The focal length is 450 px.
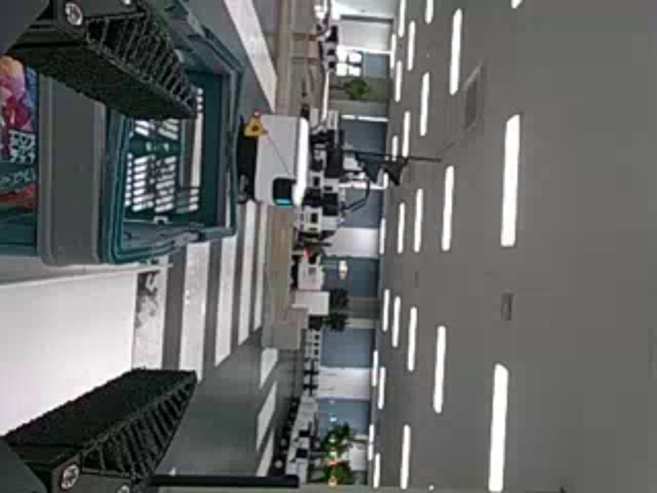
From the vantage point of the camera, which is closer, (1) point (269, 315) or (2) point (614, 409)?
(2) point (614, 409)

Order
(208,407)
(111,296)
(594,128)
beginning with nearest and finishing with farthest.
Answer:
(111,296) → (594,128) → (208,407)

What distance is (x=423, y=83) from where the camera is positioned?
8901mm

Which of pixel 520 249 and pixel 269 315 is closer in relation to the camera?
pixel 520 249

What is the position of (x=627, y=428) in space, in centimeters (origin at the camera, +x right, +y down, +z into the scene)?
(165.4, 101.0, 233.5)

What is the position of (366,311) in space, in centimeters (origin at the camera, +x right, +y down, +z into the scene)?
(115.7, 194.0, 1333.4)

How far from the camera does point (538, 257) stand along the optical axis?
3.557 meters

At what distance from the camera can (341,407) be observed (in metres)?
13.287

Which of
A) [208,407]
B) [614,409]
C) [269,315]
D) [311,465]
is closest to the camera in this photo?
[614,409]

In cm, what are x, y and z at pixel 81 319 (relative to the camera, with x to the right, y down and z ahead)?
(-28.4, 8.4, 53.4)

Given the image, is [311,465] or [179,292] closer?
[179,292]

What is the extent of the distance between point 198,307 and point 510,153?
318.6 centimetres

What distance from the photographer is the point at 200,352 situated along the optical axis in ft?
11.792

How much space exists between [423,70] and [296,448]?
26.887 ft

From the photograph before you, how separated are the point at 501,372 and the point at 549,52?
2.907m

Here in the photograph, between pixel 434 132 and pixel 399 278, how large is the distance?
3.864 metres

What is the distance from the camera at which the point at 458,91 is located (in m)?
6.327

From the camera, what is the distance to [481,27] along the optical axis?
5.488 meters

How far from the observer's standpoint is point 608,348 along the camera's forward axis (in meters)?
2.543

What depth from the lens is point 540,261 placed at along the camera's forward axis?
352.4 cm

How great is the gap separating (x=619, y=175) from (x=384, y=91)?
10860mm

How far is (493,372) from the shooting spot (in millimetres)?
4389

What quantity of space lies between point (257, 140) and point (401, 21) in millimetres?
10018
